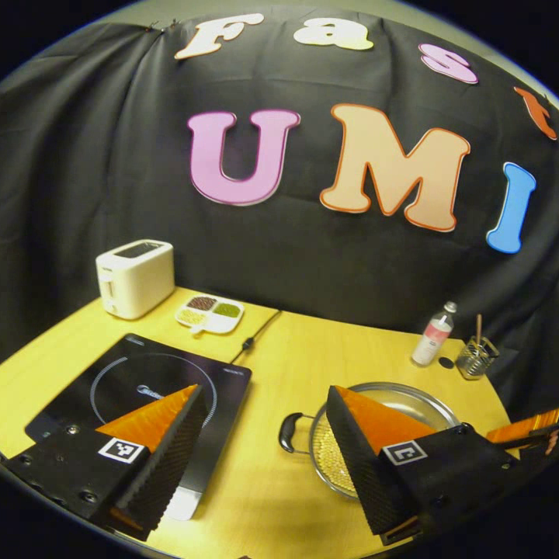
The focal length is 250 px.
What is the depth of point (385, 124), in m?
0.401
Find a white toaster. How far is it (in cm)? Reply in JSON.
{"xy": [134, 276], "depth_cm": 51.8}
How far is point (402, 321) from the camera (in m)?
0.640
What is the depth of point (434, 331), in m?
0.461
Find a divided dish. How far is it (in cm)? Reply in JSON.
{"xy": [210, 313], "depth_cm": 61.9}
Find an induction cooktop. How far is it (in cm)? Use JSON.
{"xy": [144, 383], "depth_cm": 31.9}
